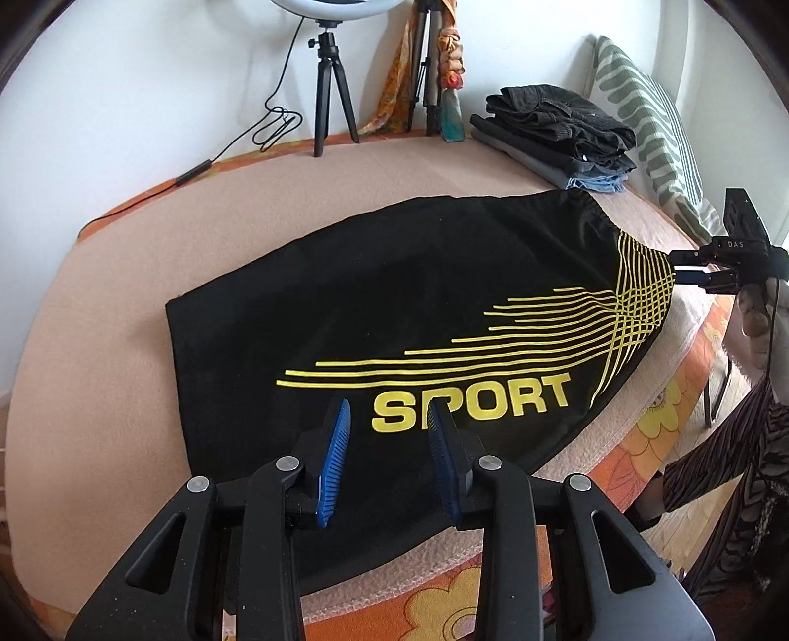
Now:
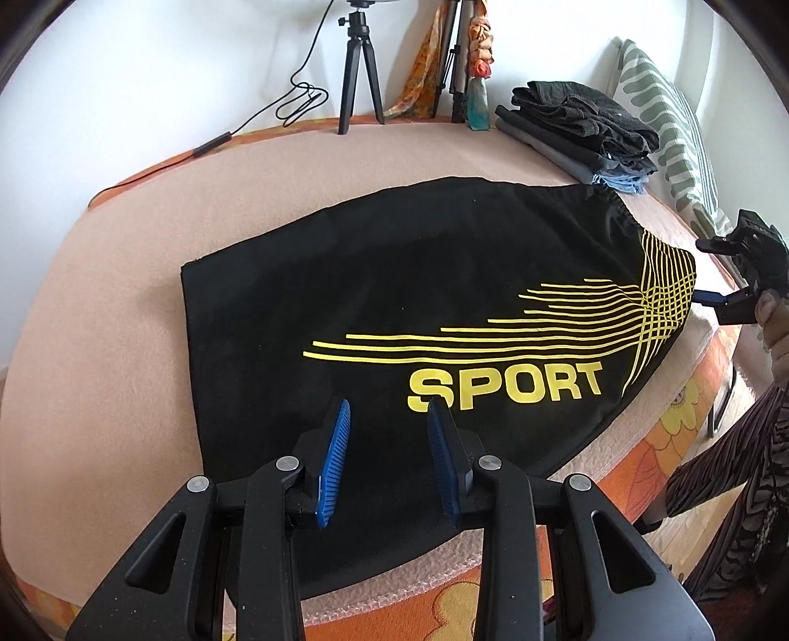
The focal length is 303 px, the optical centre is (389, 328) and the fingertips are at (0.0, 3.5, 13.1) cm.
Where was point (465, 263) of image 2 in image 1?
[431, 284]
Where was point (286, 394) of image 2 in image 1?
[262, 420]
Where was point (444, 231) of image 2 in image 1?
[411, 254]
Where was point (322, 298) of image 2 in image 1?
[293, 329]
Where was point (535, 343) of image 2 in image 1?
[499, 359]
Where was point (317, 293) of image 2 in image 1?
[288, 324]
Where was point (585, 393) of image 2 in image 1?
[551, 405]
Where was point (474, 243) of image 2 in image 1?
[442, 263]
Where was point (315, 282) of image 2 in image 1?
[287, 314]
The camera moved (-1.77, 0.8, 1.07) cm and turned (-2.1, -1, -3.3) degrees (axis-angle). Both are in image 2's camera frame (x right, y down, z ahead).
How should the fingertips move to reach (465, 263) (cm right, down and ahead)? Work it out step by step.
Match in image 1: (431, 284)
Lens distortion: too large to triangulate
Depth ≈ 20.1 cm
Right of the camera ≈ 5.3 cm
Down from the camera ≈ -4.5 cm
Offset = (right, down, depth) − fingertips = (5.3, -4.5, 20.1) − (0.0, 3.5, 13.1) = (5.3, -8.0, 7.0) cm
Would closing now pinch that exact spot? no
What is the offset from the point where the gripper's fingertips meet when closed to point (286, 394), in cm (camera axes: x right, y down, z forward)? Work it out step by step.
Match in image 1: (262, 420)
Lens distortion: too large to triangulate
Depth ≈ 13.8 cm
Right of the camera ≈ -5.0 cm
Down from the camera ≈ 3.2 cm
Offset = (right, down, depth) − fingertips = (-5.0, 3.2, 13.8) − (0.0, 3.5, 13.1) = (-5.0, -0.3, 0.7) cm
Would closing now pinch that exact spot? maybe
